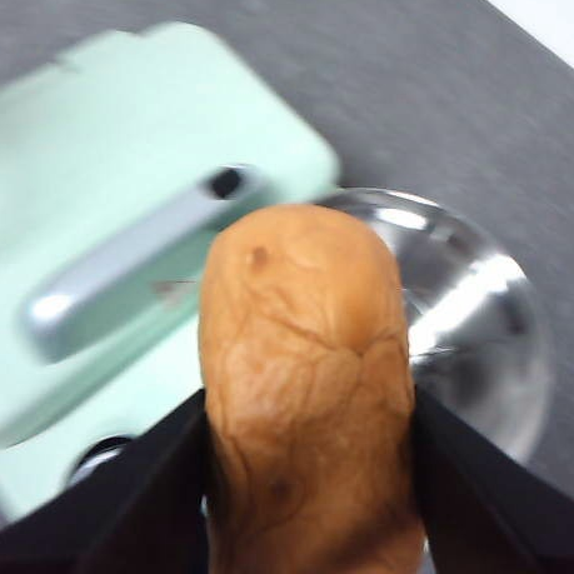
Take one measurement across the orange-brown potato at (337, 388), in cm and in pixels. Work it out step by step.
Real span ~ 3.8 cm
Edge pixels: (207, 395), (411, 385)
Apparent span = sqrt((411 - 207)**2 + (395 - 385)**2) = 204 px
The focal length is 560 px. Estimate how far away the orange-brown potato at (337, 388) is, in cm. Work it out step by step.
Distance from the camera = focal length * real span / apparent span = 560 * 3.8 / 204 = 10.4 cm
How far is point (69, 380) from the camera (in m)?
0.28
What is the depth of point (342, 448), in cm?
9.6
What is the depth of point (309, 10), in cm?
52.7
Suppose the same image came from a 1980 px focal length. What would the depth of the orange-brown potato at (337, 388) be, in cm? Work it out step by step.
Distance from the camera = focal length * real span / apparent span = 1980 * 3.8 / 204 = 36.9 cm
